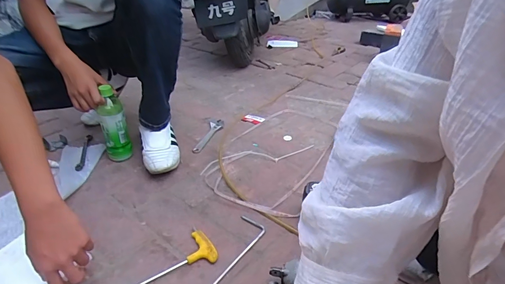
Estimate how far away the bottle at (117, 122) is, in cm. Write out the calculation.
Edge pixels: (103, 84), (122, 161)
Actual size parallel to the image plane ≈ 21.8 cm
Size in pixels = √((122 − 103)² + (161 − 84)²) = 79 px
Focal length ≈ 330 px
Distance = focal length × actual size / size in pixels = 330 × 21.8 / 79 = 91.1 cm
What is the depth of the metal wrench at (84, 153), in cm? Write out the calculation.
Edge pixels: (91, 135), (78, 171)
Actual size parallel to the image plane ≈ 11.1 cm
Size in pixels = √((91 − 78)² + (171 − 135)²) = 38 px
Distance = focal length × actual size / size in pixels = 330 × 11.1 / 38 = 96.4 cm
